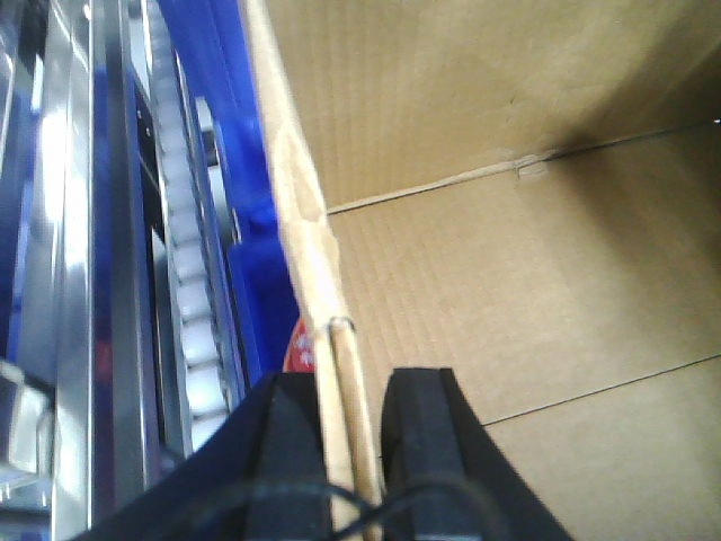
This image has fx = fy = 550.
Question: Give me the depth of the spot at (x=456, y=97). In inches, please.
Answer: 11.4 in.

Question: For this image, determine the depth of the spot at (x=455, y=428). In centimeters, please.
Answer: 9.0 cm.

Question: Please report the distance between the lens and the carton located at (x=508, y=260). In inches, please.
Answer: 13.1 in.

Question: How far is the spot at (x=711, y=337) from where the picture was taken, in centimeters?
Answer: 31.2 cm.

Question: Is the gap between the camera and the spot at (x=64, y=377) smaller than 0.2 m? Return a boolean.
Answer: False

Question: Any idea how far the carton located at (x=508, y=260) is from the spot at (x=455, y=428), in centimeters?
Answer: 25.6 cm.

